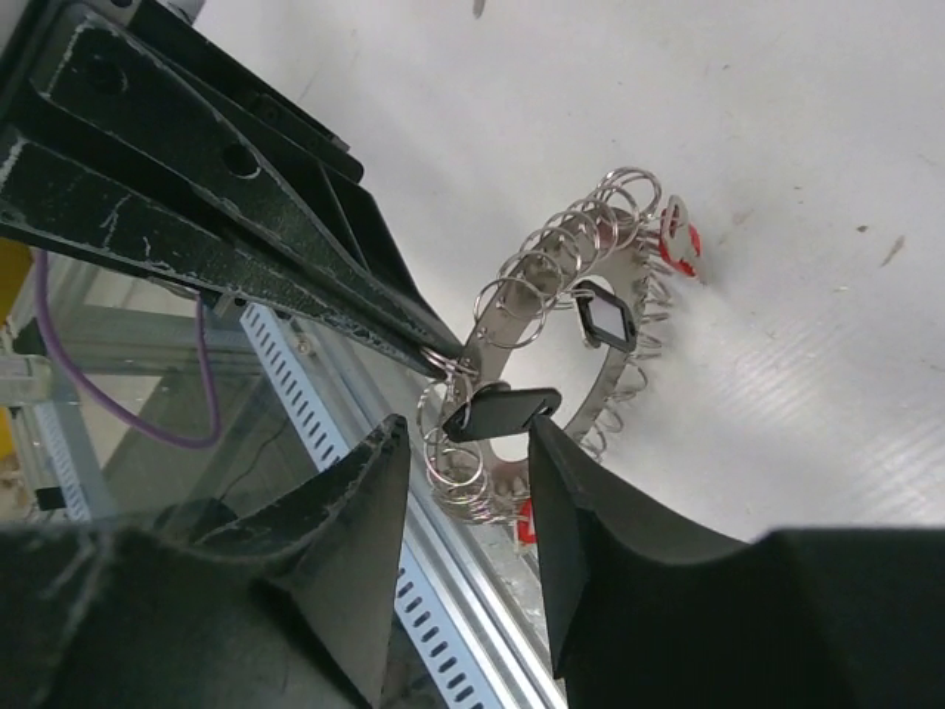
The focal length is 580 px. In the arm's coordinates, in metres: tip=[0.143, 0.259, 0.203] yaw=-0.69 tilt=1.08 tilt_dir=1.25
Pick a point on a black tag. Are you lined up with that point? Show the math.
Black tag: pixel (496, 412)
Going straight down, the gripper lands at: (665, 417)
Offset right in the image ~ -0.011 m
Offset up in the image ~ 0.002 m
Image right, in the arm's axes = (cos(yaw), sin(yaw)) = (cos(-0.69), sin(-0.69)) = (0.771, -0.637)
Image up, in the arm's axes = (-sin(yaw), cos(yaw)) = (0.637, 0.771)
Move = offset right * image right + offset up * image up = -0.011 * (0.771, -0.637) + 0.002 * (0.637, 0.771) = (-0.007, 0.009) m
Goal = tip + move = (0.143, 0.259) + (-0.007, 0.009) = (0.136, 0.268) m
Distance to move = sqrt((-0.007)**2 + 0.009**2) = 0.011 m
Lined up (within 0.02 m)? 0.011 < 0.02, so yes
